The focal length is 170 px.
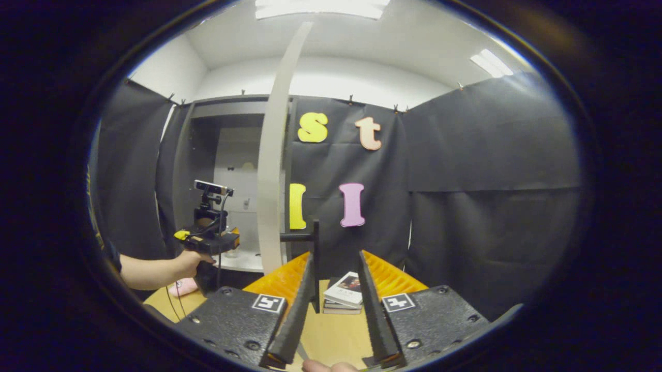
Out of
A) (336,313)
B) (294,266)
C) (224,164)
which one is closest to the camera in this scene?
(294,266)

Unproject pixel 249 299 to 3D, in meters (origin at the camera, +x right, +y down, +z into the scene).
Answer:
(-0.042, 0.063, 0.058)

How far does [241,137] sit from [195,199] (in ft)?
1.200

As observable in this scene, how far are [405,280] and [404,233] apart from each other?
1042 millimetres

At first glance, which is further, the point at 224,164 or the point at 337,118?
the point at 337,118

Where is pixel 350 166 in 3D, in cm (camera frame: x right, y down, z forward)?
(11.8, -17.1, 102.0)

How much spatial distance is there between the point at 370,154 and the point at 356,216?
464 mm

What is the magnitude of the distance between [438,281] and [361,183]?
85.2cm

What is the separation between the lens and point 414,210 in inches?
38.52

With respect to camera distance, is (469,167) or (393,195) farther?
(393,195)

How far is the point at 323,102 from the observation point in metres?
1.050

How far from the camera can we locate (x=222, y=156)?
60.3 cm

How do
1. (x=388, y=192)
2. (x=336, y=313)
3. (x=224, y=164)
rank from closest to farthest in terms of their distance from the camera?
(x=336, y=313) → (x=224, y=164) → (x=388, y=192)

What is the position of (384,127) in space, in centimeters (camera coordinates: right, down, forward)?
(37.6, -51.7, 108.2)

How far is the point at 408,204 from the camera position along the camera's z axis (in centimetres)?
102.2

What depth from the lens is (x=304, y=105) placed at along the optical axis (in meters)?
1.027

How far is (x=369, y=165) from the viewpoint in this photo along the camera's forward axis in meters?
1.032

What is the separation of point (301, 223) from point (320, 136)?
0.631 metres

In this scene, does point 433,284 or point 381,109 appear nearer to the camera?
point 433,284

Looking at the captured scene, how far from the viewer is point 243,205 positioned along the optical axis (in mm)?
606

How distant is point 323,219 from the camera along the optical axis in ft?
3.163

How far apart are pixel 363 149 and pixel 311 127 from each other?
0.380 metres

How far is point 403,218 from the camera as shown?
100.8cm
